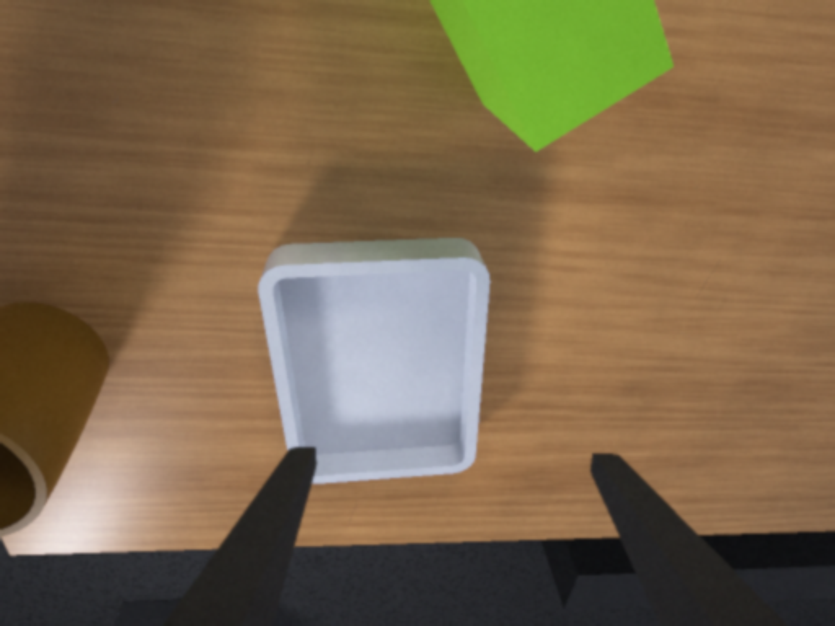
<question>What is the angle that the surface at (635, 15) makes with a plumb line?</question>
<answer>90°</answer>
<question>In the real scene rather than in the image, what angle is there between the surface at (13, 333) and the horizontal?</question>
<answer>84°</answer>
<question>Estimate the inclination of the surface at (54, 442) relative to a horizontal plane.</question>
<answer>87°</answer>
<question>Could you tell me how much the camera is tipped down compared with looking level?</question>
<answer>58°</answer>
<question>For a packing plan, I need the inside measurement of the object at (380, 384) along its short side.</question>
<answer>0.09 m</answer>
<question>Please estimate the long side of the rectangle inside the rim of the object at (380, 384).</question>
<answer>0.13 m</answer>
